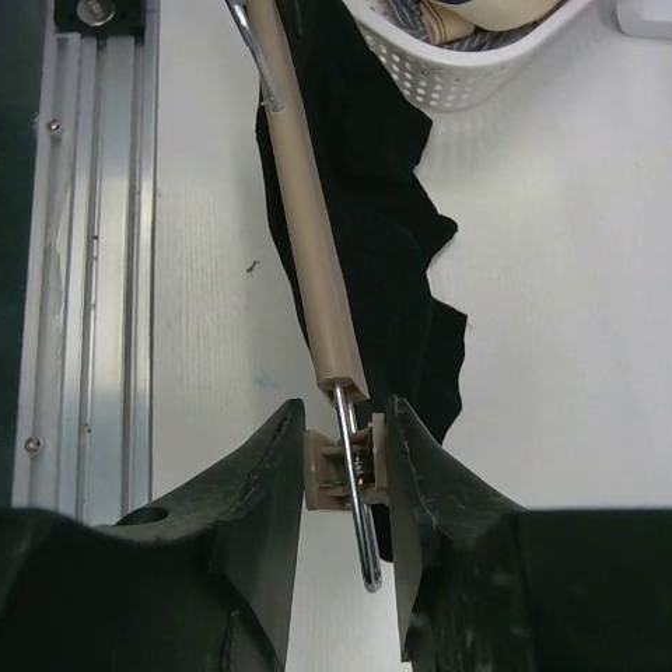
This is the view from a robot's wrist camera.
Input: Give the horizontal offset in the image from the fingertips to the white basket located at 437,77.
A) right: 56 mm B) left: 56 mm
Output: A
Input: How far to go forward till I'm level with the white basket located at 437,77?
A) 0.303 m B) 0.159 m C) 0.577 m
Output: A
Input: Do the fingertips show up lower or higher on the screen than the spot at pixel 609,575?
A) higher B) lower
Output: A
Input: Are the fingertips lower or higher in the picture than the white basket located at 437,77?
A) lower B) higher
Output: A
